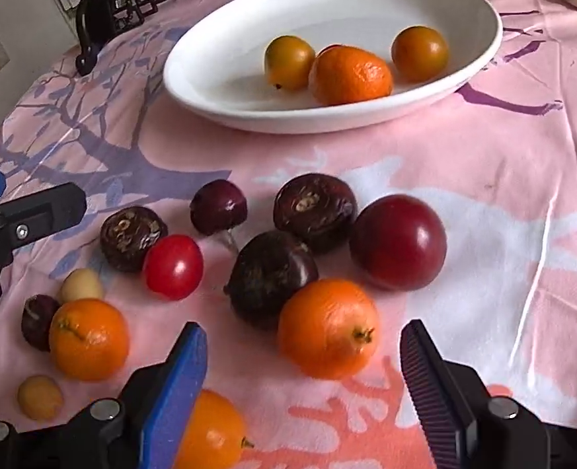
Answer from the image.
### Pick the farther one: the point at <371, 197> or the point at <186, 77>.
Of the two, the point at <371, 197> and the point at <186, 77>, the farther is the point at <186, 77>.

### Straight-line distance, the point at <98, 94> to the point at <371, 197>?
The estimated distance from the point at <371, 197> to the point at <98, 94> is 0.335m.

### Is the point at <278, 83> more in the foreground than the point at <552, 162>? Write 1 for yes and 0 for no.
0

